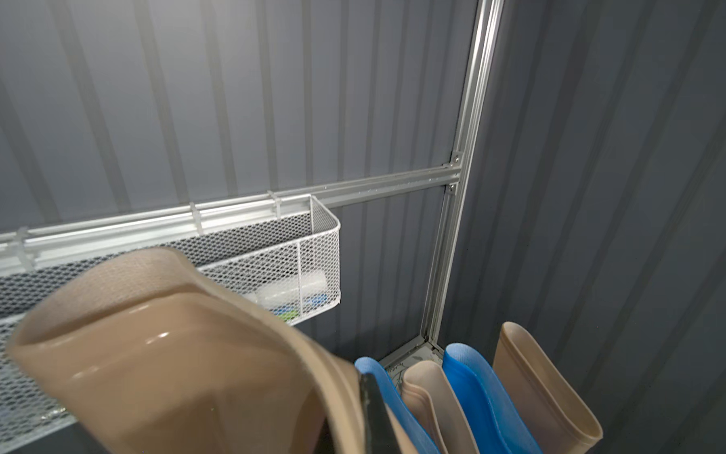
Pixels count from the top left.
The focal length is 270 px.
Operator: If I drew a straight line from the spot at pixel 53,406 to the white basket at 319,250, how long would it be? [cm] Tell me briefly.
Robot: 25.5 cm or so.
Operator: What's the depth to the spot at pixel 384,112? [cm] Answer in a sentence.
Robot: It's about 45.5 cm away.
Operator: Distance of the white basket at 319,250 from the lens? [cm] Tell me briefly.
Robot: About 32.0 cm from the camera.
Operator: What distance is the spot at pixel 529,45 from the camera at? [cm] Answer in a sentence.
Robot: That's 48.2 cm.
Operator: The spot at pixel 666,320 is how far from the camera? [cm] Answer in a sentence.
Robot: The spot at pixel 666,320 sits about 41.5 cm away.
